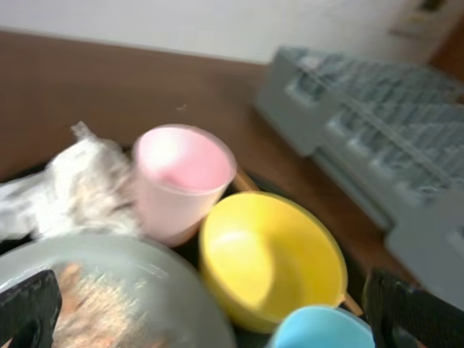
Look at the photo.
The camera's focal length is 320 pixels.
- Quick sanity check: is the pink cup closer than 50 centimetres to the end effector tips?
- Yes
